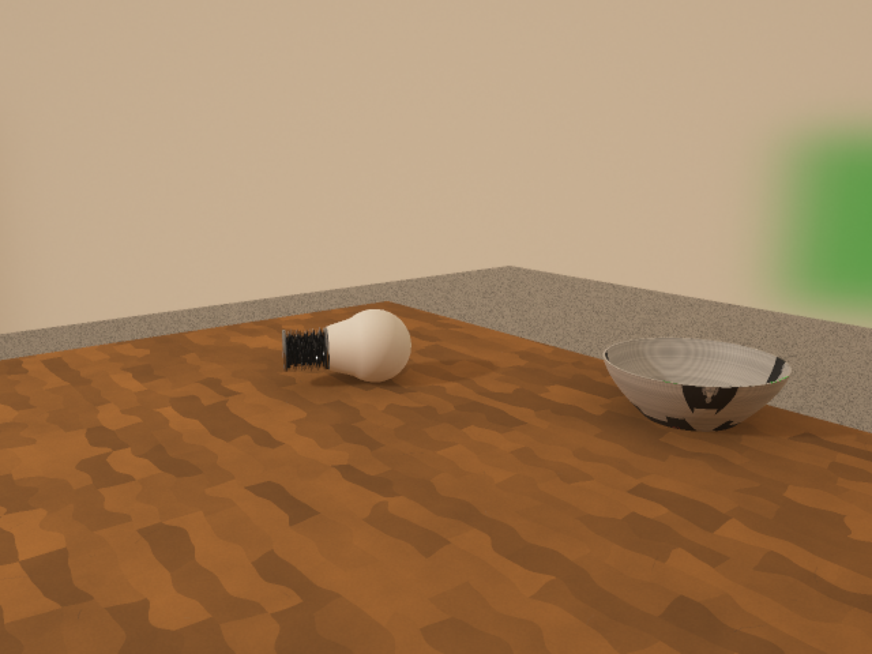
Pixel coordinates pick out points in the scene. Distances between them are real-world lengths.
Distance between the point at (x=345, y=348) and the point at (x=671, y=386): 181mm
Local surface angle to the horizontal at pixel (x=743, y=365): 59 deg
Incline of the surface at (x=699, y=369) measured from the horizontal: 52 deg
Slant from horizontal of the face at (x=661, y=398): 58 deg
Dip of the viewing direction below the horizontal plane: 14 deg
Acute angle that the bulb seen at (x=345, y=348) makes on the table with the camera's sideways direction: 13 deg
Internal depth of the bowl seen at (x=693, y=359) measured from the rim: 25mm
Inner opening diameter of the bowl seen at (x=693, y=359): 90mm
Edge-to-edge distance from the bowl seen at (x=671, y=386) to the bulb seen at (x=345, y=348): 113mm
